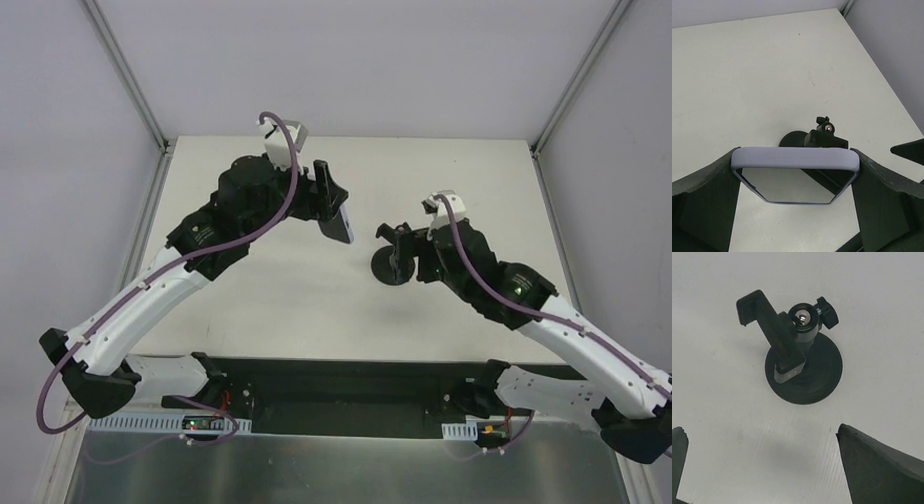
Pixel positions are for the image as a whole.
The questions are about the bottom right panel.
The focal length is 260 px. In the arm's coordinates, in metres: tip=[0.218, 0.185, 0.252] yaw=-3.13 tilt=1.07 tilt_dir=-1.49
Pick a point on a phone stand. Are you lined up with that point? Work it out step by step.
Phone stand: at (801, 362)
Going straight down, the gripper lands at: (785, 441)
Offset right in the picture: about 0.024 m
Offset up in the picture: about 0.055 m
Picture right, in the arm's axes = (cos(yaw), sin(yaw)) = (cos(-3.13), sin(-3.13)) = (-1.000, -0.012)
Picture up, in the arm's axes = (-sin(yaw), cos(yaw)) = (0.012, -1.000)
Move = offset right * picture right + offset up * picture up = 0.024 * (-1.000, -0.012) + 0.055 * (0.012, -1.000) = (-0.023, -0.055) m
New position = tip + move = (0.218, 0.185) + (-0.023, -0.055) = (0.195, 0.130) m
Distance to move = sqrt((-0.023)^2 + (-0.055)^2) = 0.060 m
Lined up (within 0.02 m)? 0.060 >= 0.02, so no
